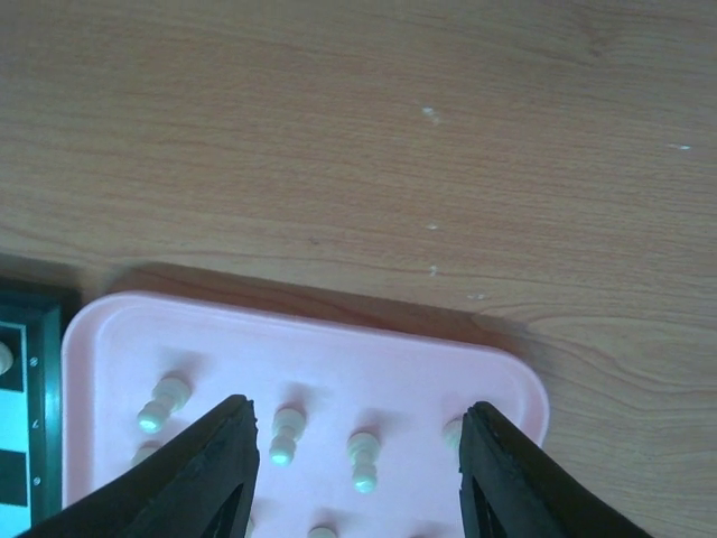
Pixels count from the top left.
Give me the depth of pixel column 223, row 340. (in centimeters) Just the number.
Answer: 20
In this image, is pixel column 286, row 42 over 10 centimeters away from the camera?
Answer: Yes.
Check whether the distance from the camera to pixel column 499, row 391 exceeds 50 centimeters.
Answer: No.
